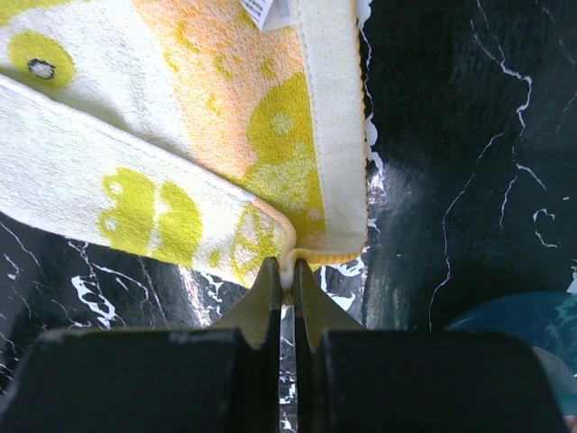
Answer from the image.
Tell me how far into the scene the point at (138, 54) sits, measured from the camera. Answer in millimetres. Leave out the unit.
138
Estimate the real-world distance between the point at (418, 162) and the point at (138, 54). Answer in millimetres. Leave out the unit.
121
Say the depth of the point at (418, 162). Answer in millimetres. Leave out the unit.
147
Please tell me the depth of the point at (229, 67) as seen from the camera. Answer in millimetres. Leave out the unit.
135
